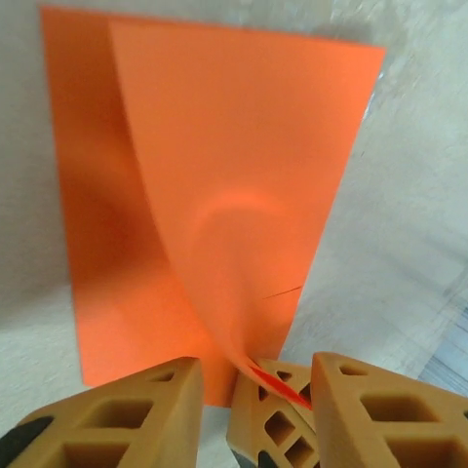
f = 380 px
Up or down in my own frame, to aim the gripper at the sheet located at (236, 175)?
Up.
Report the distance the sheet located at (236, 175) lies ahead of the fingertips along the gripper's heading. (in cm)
Approximately 3.4 centimetres.
